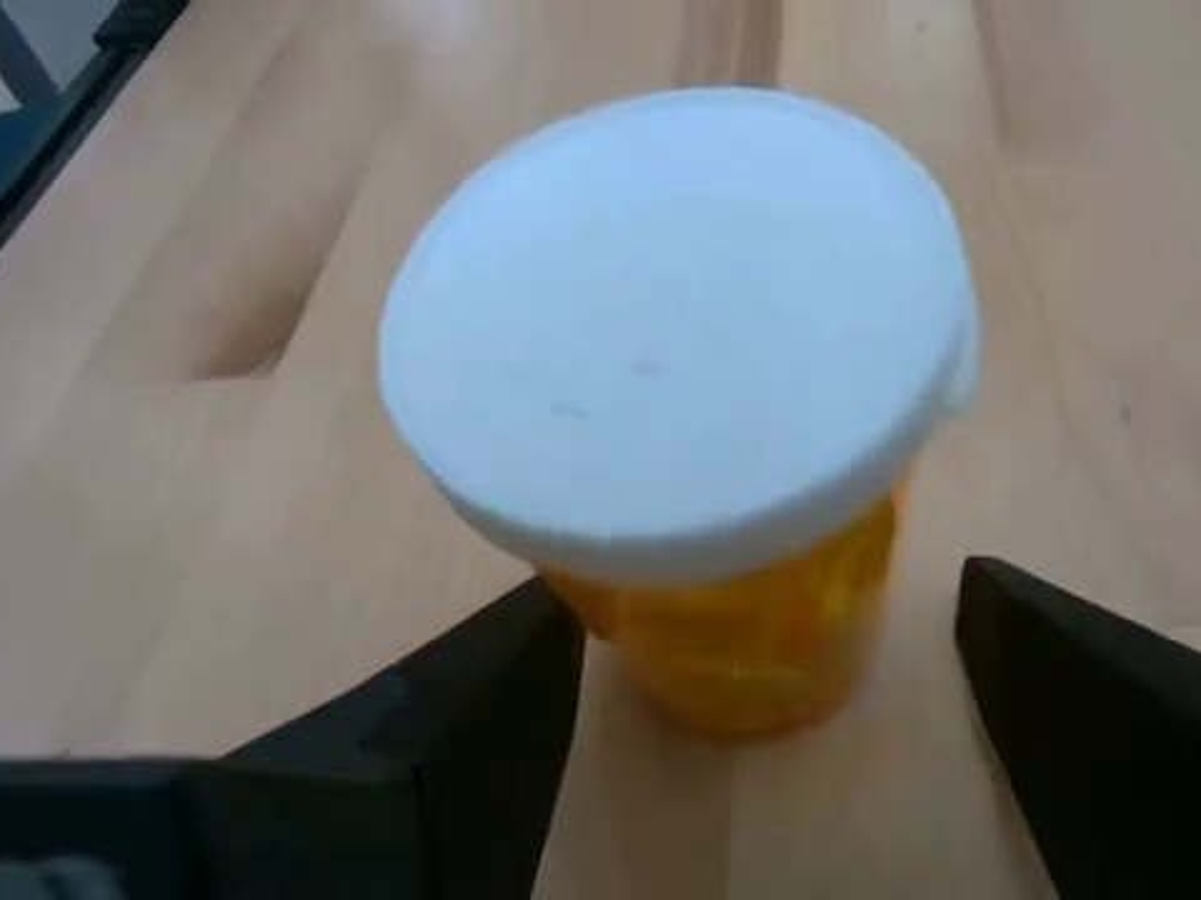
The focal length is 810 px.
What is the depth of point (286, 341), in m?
0.143
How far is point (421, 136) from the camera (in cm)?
16.7
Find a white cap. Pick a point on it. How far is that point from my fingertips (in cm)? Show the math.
Where the fingertips would meet: pixel (771, 592), depth ≈ 10.9 cm
White cap: pixel (681, 326), depth ≈ 5.7 cm
Forward = object depth - fingertip depth = 5.7 - 10.9 = -5.2 cm
Right of the fingertips ≈ -1.1 cm
Down from the fingertips ≈ -2.7 cm
Distance = √(forward² + right² + down²) = √((-5.2)² + (-1.1)² + (-2.7)²) = 6.0 cm
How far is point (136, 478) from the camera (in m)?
0.132
